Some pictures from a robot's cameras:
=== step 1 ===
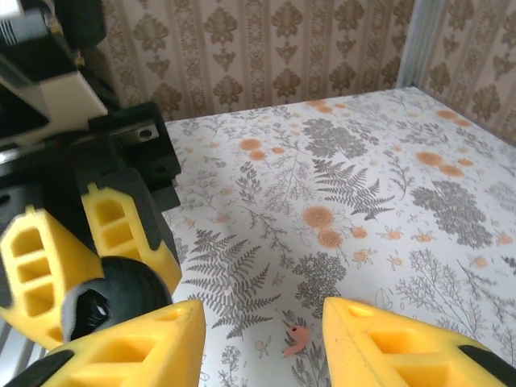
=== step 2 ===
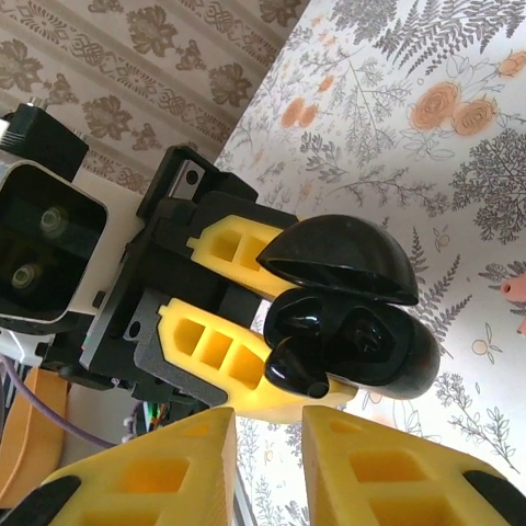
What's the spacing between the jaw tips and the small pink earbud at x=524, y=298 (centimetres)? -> 17.1cm
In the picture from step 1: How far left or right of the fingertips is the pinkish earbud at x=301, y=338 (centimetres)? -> right: 4.0cm
